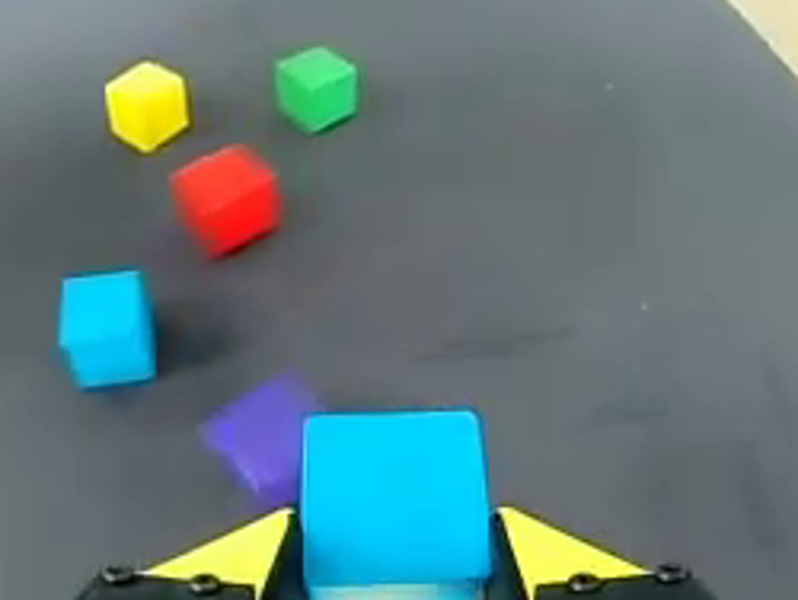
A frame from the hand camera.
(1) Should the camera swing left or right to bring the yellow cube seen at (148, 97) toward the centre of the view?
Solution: left
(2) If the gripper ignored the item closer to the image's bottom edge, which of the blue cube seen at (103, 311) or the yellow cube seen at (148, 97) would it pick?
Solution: the yellow cube
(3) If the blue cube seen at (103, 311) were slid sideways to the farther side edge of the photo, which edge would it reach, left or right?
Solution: right
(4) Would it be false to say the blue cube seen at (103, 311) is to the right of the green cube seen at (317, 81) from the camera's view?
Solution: yes
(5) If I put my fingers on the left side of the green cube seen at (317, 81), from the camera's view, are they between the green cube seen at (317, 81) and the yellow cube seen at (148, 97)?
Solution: yes
